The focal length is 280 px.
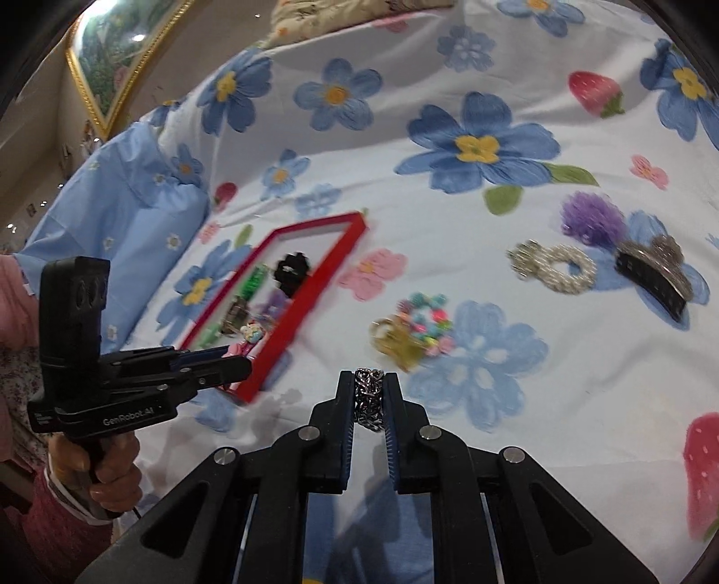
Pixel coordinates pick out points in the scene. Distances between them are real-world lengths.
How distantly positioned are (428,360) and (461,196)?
234 millimetres

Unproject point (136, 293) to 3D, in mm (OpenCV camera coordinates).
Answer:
(-621, -39, 559)

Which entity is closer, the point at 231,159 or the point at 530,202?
the point at 530,202

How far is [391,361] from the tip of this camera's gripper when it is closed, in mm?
100

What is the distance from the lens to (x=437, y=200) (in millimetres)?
343

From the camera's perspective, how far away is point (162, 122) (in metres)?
0.621

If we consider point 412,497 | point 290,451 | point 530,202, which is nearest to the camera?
point 290,451

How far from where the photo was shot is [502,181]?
1.066 feet

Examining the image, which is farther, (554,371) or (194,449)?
(194,449)

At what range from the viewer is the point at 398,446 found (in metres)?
0.072

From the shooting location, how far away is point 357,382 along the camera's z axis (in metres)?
0.114

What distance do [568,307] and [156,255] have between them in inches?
34.24

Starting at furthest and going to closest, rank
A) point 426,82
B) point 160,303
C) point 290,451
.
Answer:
point 160,303 > point 426,82 > point 290,451

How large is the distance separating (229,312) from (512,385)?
38.2cm

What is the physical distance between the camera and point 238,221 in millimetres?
605

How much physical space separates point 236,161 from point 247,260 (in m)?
0.355

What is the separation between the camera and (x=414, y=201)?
1.182 ft

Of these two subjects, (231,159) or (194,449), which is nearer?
(194,449)

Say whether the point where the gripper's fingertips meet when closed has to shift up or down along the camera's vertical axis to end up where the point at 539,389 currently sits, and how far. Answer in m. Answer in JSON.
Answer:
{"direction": "down", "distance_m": 0.019}

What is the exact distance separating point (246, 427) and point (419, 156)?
0.477m

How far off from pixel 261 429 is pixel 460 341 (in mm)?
185

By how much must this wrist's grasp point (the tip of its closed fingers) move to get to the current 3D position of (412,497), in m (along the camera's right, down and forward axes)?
(0.027, 0.076, 0.006)

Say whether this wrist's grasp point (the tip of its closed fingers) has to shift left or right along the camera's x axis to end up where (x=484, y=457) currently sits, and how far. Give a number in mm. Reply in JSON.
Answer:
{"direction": "right", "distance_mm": 33}

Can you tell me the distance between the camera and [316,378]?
244 mm

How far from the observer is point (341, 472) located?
0.063m

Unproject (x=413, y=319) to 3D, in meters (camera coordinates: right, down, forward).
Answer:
(0.043, 0.010, 0.245)

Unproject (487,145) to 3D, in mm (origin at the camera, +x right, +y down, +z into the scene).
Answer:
(204, -271, 373)
